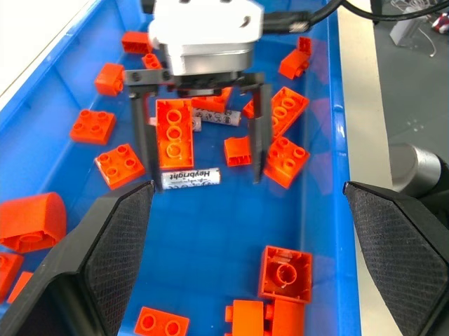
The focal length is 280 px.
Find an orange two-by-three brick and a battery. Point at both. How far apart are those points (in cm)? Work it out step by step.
Orange two-by-three brick: pixel (174, 130), depth ≈ 21.9 cm
Battery: pixel (191, 178), depth ≈ 20.5 cm
Offset across the image ≈ 4.0 cm
Depth offset = 21.9 - 20.5 = 1.4 cm
Total distance = √(offset across the image² + depth offset²) = √(4.0² + 1.4²) = 4.2 cm
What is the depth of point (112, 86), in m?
0.248
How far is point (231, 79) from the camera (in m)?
0.157
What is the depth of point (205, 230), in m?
0.197
